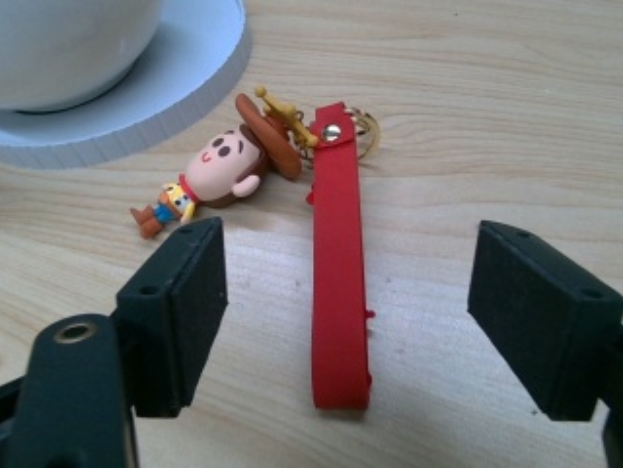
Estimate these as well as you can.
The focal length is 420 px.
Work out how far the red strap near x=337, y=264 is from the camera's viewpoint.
14.0 cm
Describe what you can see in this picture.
A keychain with a red strap and a small cartoon cowboy figure lies on a light wooden surface between two black gripper fingers, with a white rounded object on a pale blue base at the upper left.
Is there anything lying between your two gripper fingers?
Yes, there is.
